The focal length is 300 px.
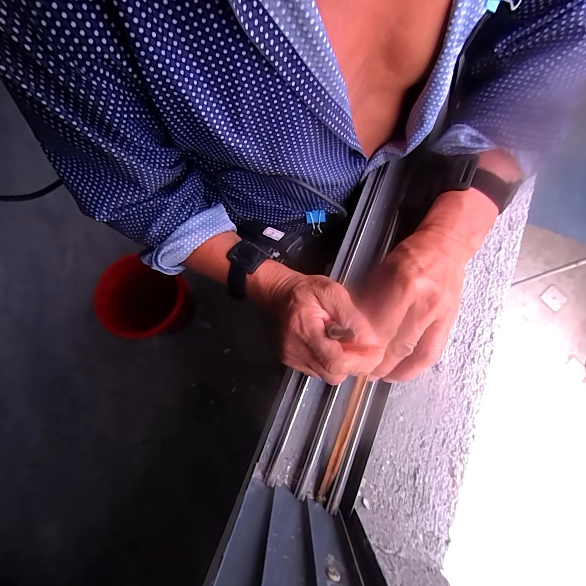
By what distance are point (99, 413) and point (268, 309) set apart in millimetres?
1319

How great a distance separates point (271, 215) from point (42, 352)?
142.0 centimetres

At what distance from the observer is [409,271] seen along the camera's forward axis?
0.806 feet

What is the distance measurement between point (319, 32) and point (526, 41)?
0.214m

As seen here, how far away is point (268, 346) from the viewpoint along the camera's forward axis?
4.503 ft

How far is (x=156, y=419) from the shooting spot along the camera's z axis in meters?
1.259

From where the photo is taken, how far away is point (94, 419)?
4.149 ft

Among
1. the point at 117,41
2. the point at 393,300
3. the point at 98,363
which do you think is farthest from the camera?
the point at 98,363

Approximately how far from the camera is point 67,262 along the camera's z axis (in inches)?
59.80

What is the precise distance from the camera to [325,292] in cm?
26.9

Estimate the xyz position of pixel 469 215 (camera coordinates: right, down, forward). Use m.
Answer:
(0.165, -0.073, 0.278)

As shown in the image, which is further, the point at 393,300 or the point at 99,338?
the point at 99,338

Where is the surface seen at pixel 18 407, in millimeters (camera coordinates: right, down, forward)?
(-1127, 471, 1221)

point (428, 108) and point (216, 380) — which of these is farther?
point (216, 380)

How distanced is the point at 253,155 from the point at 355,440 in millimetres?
286

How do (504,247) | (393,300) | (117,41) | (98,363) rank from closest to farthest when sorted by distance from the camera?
1. (117,41)
2. (393,300)
3. (504,247)
4. (98,363)

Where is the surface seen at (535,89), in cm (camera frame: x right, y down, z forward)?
(21.0, -17.6, 25.7)

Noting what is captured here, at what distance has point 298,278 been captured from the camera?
12.28 inches

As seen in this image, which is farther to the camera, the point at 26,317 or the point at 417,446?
the point at 26,317

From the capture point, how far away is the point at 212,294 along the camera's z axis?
4.614 ft

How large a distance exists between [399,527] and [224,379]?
1094 millimetres

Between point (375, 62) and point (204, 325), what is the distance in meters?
1.266

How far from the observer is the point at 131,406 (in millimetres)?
1266
